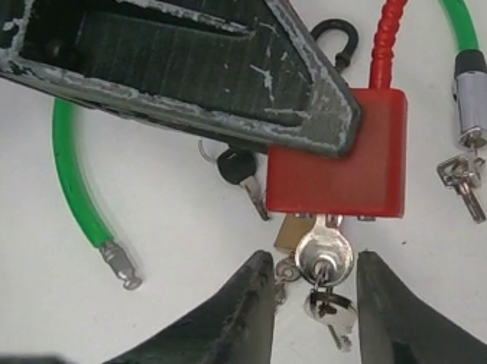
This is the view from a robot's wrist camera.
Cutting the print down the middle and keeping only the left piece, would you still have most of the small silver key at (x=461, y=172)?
No.

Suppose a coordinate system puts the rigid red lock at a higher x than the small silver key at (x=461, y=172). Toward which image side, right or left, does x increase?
Left.

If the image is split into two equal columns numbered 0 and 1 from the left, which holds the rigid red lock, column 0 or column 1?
Column 1.

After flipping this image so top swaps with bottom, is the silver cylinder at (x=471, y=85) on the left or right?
Right.

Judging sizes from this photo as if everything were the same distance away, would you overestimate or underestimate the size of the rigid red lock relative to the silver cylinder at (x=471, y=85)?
Overestimate.

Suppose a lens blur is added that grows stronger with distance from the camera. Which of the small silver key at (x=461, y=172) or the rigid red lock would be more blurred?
The small silver key.

